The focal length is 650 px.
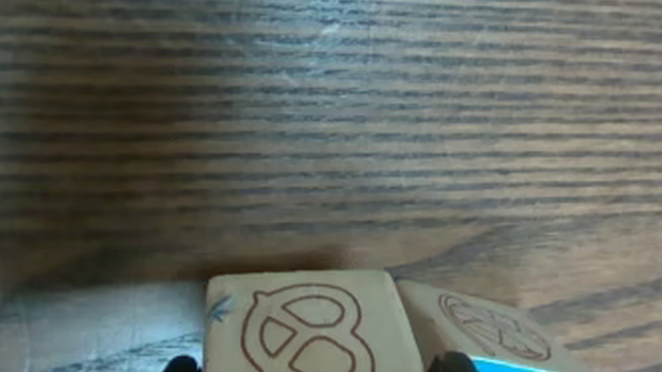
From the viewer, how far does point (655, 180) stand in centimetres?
13.6

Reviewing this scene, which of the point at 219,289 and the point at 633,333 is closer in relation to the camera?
the point at 219,289

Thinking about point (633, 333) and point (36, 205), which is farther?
point (633, 333)

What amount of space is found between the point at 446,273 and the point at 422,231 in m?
0.01

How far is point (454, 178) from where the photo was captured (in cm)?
12.5

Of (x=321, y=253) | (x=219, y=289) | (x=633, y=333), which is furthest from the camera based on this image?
(x=633, y=333)

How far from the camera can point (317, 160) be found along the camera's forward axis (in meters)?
0.12

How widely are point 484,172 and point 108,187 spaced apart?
7.0cm

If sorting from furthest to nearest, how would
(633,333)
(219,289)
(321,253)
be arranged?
(633,333), (321,253), (219,289)

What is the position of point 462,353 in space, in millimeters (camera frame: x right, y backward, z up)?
(20, -101, -26)

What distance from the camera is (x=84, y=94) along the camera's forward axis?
10.5 centimetres

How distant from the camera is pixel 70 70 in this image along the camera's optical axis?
104 mm

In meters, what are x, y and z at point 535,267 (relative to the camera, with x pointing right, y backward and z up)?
(0.042, -0.134, -0.017)

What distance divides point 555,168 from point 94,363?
0.314 ft

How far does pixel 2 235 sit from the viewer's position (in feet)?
0.35

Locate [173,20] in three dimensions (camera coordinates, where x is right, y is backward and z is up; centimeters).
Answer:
(-2.6, -10.6, 2.7)

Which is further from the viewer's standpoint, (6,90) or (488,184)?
(488,184)

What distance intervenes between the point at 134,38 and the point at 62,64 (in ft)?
0.04

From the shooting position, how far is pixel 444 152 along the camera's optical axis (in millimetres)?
123

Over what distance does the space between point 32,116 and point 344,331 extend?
0.202 feet

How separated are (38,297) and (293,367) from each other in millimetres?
53

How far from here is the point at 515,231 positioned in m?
0.13

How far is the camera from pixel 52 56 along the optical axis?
10.3cm
